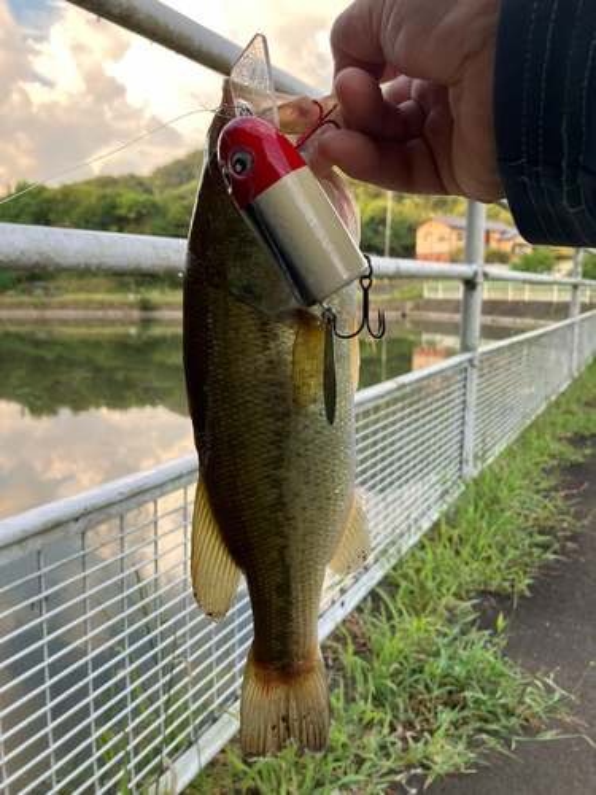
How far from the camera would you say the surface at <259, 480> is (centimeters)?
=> 106.7 centimeters
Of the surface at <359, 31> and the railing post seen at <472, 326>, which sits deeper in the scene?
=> The railing post seen at <472, 326>
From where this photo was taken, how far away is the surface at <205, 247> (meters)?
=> 0.999 meters
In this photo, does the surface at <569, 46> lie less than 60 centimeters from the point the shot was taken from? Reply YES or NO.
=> NO
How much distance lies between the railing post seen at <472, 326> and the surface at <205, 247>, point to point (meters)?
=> 2.618 meters
